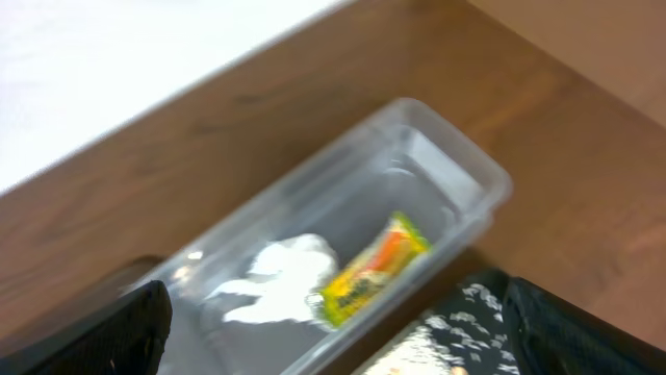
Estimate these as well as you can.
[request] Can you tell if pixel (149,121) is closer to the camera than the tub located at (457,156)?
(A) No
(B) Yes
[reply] (A) No
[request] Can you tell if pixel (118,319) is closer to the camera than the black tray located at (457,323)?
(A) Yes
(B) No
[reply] (A) Yes
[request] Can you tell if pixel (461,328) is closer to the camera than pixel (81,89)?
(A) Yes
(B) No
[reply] (A) Yes
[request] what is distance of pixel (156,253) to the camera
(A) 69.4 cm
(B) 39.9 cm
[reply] (B) 39.9 cm
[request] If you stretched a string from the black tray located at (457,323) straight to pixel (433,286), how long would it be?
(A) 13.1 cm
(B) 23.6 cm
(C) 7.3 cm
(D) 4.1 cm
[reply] (D) 4.1 cm
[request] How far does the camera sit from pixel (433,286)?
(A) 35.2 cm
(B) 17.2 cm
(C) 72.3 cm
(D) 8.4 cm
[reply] (A) 35.2 cm
